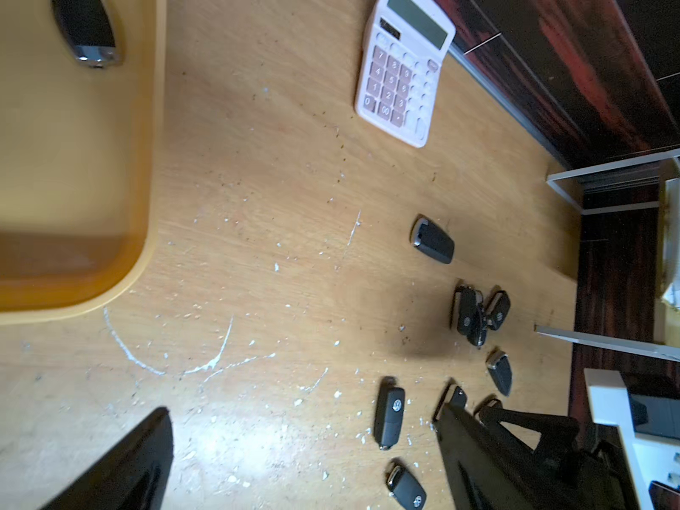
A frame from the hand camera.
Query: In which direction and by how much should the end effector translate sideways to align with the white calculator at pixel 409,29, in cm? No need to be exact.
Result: Roughly 13 cm to the right for the white calculator at pixel 409,29.
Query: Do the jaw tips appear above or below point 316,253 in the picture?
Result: In the picture, the jaw tips are below point 316,253.
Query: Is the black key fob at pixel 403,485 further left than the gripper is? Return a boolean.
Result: False
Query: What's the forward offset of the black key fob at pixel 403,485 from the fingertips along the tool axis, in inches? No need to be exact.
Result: 5 in or so.
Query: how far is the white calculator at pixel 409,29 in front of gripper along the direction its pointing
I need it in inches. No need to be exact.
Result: Still 14 in.
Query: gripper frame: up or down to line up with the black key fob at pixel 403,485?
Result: In gripper coordinates, the vertical direction toward the black key fob at pixel 403,485 is down.
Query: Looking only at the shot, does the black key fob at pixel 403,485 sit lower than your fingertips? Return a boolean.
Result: True.
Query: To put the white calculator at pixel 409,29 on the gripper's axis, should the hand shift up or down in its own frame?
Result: In the gripper's own frame, pointing straight at the white calculator at pixel 409,29 requires the gripper to move up.
